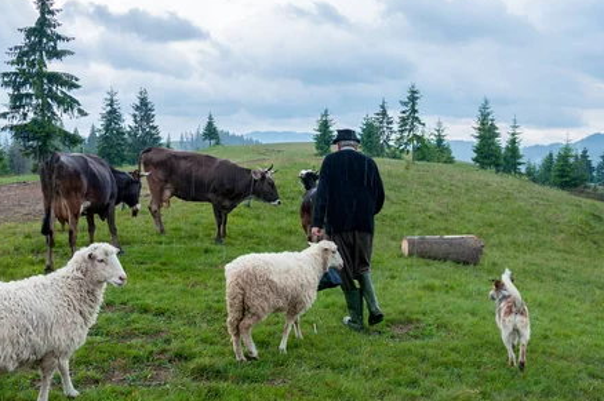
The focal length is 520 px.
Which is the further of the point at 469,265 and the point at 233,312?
the point at 469,265

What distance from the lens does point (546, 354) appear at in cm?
896

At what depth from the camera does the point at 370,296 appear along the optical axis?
9026 millimetres

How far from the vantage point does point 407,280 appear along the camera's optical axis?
13.6m

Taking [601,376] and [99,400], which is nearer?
[99,400]

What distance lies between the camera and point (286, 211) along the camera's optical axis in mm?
20253

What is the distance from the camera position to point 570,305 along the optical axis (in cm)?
1324

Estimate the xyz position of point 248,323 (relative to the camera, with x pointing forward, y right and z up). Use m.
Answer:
(7.42, -0.77, -1.78)

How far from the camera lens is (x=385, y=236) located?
64.5 ft

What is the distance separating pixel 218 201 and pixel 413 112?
155 feet

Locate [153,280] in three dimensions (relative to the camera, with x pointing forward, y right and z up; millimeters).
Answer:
(11458, -3280, -1778)

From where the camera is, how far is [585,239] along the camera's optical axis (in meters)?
23.7

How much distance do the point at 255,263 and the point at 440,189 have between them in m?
24.0

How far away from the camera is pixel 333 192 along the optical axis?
8.95 metres

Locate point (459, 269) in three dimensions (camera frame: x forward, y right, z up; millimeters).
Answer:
(15780, 4873, -2134)

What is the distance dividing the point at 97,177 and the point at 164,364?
24.4 ft

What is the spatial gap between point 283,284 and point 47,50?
4017 centimetres

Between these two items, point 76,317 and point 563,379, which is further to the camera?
point 563,379

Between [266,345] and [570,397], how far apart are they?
4519 mm

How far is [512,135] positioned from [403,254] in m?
65.1

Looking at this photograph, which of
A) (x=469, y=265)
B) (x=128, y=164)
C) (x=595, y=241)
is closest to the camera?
(x=469, y=265)

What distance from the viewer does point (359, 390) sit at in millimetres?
6650

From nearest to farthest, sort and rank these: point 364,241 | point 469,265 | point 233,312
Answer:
1. point 233,312
2. point 364,241
3. point 469,265
